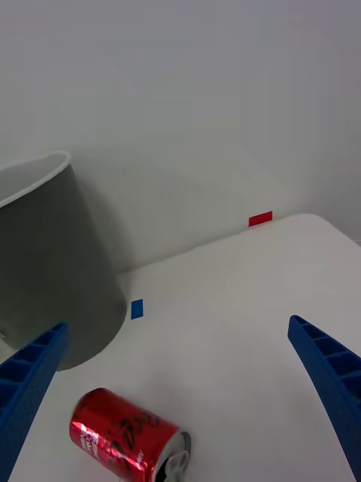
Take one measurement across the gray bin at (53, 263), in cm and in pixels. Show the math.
Actual size ≈ 27.8 cm
Edges: (63, 151), (63, 370)
Apparent size = 370 - 151 = 219 px
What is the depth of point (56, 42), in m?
0.341
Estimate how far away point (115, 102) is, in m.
0.386
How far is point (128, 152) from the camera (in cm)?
42.4
